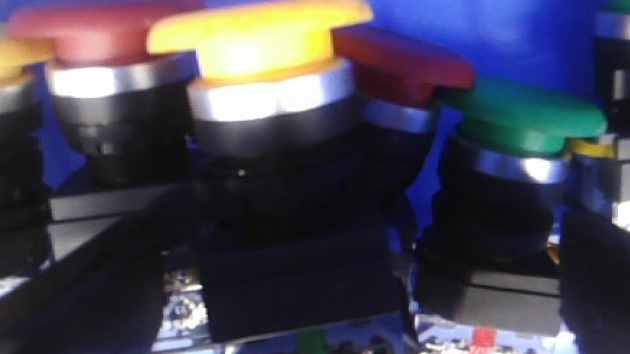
<question>Is the red-capped push button at pixel (103,32) higher or lower than the gripper's aim point in the wrist camera, and by what distance?</question>
<answer>Up: 4.8 cm.</answer>
<question>Estimate the left/right move needed to align the gripper with the red-capped push button at pixel (103,32).</question>
<answer>Left: 4.8 cm.</answer>
<question>Along the approach direction, how far must the gripper still advance to reach the red-capped push button at pixel (103,32)?</question>
<answer>1.6 cm.</answer>
